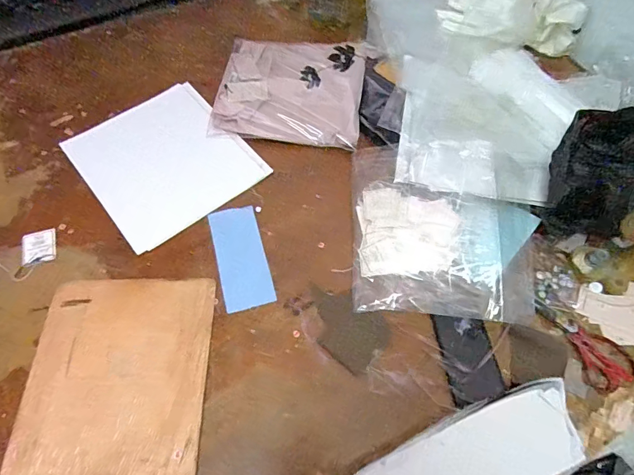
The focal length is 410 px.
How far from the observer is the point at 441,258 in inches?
25.75

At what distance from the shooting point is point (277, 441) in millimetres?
563

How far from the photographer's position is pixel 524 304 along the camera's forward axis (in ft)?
2.074

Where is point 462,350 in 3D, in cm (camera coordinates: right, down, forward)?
(21.8, 16.9, 60.7)

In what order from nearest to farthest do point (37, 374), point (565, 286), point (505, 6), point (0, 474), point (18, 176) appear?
point (0, 474), point (37, 374), point (565, 286), point (18, 176), point (505, 6)

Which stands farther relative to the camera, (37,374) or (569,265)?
(569,265)

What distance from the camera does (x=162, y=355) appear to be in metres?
0.611

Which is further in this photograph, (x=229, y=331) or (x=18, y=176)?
(x=18, y=176)

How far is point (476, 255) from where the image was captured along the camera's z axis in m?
0.638

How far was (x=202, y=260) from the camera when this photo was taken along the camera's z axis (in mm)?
689

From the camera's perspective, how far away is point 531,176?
2.381ft

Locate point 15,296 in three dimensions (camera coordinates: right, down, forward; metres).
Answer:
(-0.480, 0.094, 0.659)

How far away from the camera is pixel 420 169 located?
70.8cm

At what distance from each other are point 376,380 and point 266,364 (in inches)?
6.44

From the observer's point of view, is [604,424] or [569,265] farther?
[569,265]

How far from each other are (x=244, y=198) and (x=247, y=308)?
0.203 metres

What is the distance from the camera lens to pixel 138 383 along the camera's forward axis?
0.595 m

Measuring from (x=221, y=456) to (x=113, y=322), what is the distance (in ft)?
0.853

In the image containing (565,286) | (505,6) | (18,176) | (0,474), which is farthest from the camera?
(505,6)

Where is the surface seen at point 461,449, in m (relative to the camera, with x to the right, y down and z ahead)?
(0.148, 0.217, 0.414)

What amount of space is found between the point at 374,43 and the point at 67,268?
29.09 inches

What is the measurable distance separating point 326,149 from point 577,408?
587mm

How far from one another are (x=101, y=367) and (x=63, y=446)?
10.7 centimetres
